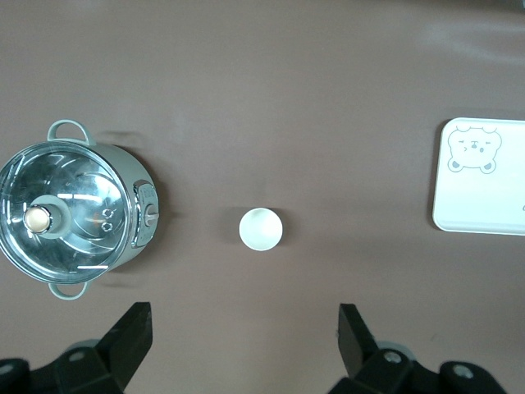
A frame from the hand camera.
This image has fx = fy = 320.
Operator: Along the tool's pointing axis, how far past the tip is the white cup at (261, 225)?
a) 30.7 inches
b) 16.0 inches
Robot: b
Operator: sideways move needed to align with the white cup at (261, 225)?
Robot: 0.1 inches right
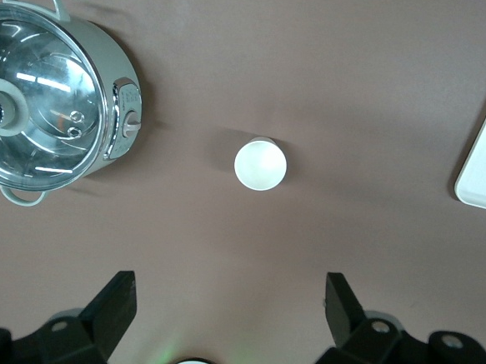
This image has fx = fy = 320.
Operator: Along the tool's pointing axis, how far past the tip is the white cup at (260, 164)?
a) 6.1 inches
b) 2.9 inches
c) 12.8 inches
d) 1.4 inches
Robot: c
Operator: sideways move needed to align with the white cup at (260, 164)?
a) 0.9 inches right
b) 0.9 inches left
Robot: a
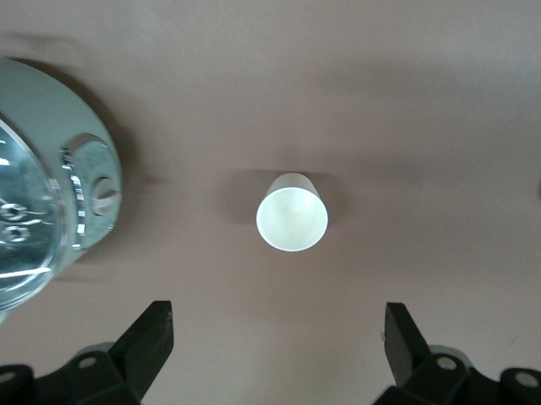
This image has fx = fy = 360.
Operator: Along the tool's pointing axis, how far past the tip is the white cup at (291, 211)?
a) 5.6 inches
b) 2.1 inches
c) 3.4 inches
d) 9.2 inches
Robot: d
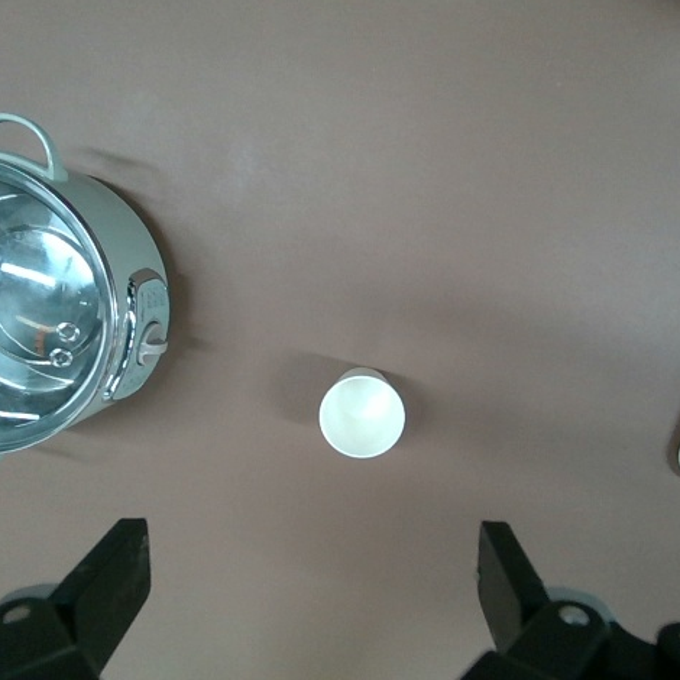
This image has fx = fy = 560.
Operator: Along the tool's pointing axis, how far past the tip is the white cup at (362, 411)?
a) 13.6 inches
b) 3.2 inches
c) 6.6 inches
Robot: a
